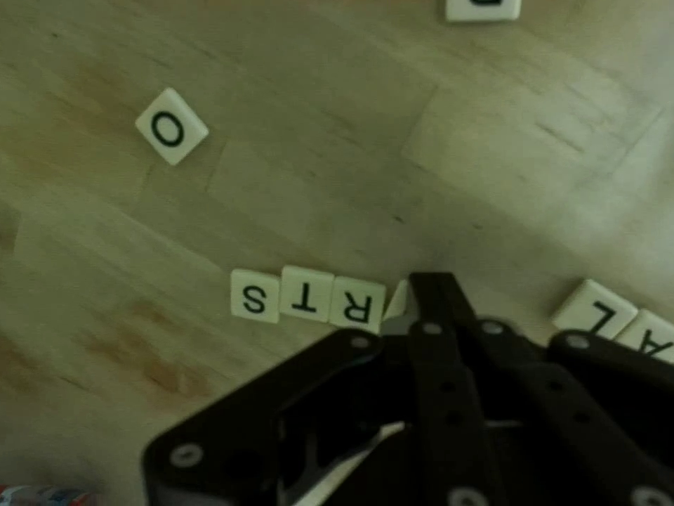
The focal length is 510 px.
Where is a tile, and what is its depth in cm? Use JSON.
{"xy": [171, 127], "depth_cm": 16.7}
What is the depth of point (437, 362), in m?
0.11
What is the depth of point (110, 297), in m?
0.21
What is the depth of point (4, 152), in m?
0.19
